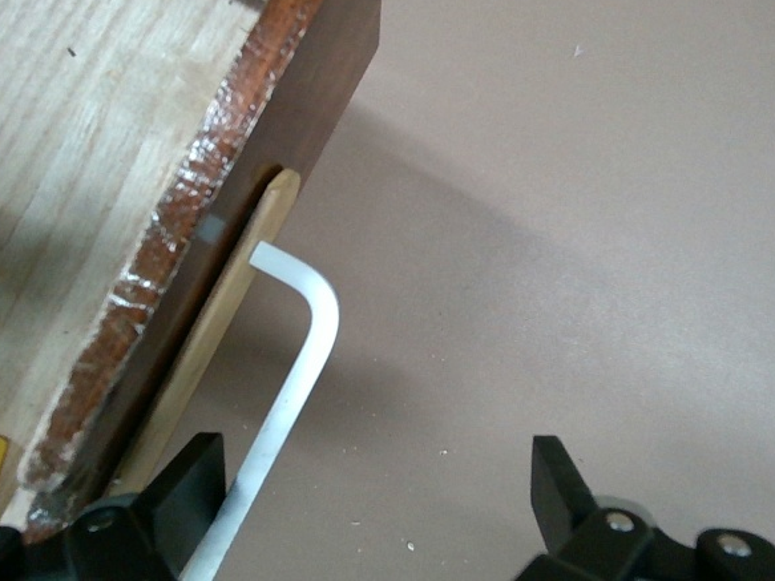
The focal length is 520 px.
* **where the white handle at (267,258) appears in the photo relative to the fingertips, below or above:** Above.
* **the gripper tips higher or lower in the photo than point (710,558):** Higher.
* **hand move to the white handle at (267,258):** 1.1 inches to the left; 2.6 inches up; 0.8 inches back.
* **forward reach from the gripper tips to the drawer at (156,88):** 2.6 inches.
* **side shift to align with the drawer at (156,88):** 3.9 inches to the left.
